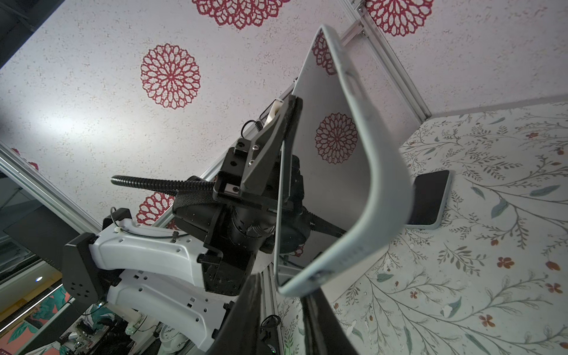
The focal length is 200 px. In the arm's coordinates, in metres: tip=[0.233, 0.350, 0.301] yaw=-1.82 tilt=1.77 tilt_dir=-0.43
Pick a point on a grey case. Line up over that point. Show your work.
Grey case: at (381, 172)
Going straight down, the gripper lands: below the picture
Offset right in the picture ≈ 0.056 m
Offset up in the picture ≈ -0.039 m (measured parallel to the ground, though from here the point appears above the landing spot)
Picture right, in the arm's axes = (cos(yaw), sin(yaw)) = (cos(-1.82), sin(-1.82)) = (-0.247, -0.969)
Picture up, in the arm's axes = (-sin(yaw), cos(yaw)) = (0.969, -0.247)
Move = offset right * picture right + offset up * picture up = 0.056 * (-0.247, -0.969) + (-0.039) * (0.969, -0.247) = (-0.052, -0.045) m
Goal = tip + move = (0.233, 0.350) + (-0.052, -0.045) = (0.181, 0.305) m
Length of the move = sqrt((-0.052)^2 + (-0.045)^2) = 0.069 m
Lined up already (within 0.02 m)? 0.069 >= 0.02, so no
